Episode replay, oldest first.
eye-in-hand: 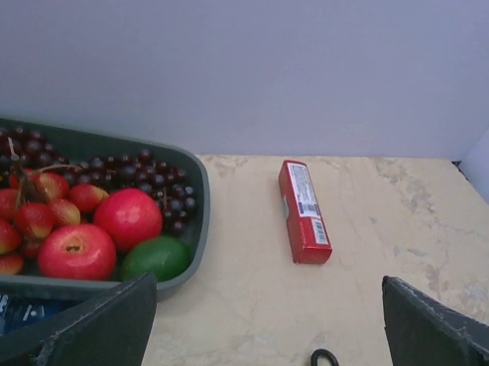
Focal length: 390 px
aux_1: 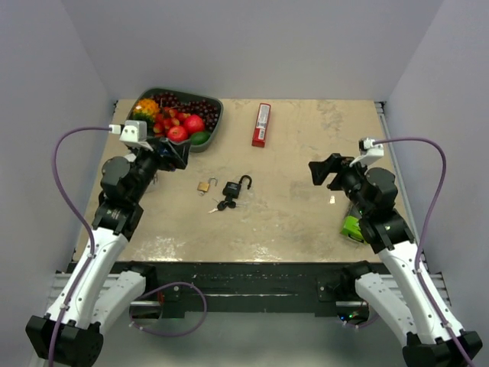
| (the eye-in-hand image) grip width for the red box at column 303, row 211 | 2.1 inches |
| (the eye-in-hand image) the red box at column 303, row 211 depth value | 23.3 inches |
